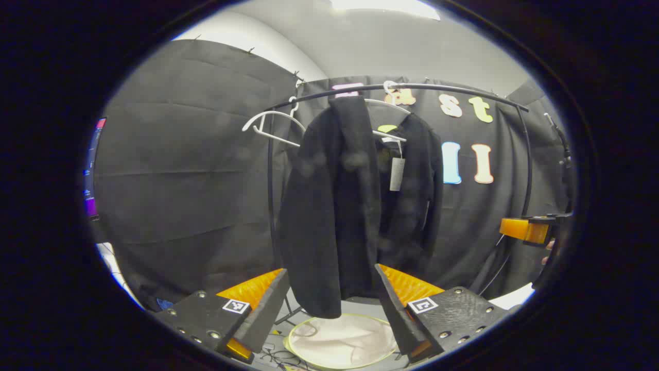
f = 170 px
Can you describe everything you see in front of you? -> A black jacket with a pale tag hangs on a dark rail, and an empty white hanger is beside it. Behind them are dark fabric backdrops with colorful letters attached. My two gripper fingers, with orange parts and printed markers, reach in from the bottom of the view.
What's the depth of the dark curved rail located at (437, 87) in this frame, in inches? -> That's 12.0 in.
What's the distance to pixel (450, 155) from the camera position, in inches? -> Roughly 32.6 in from the viewpoint.
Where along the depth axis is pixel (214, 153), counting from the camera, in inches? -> That's 29.6 in.
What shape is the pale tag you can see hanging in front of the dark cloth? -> Rectangular
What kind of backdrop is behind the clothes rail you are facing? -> Dark fabric sheets
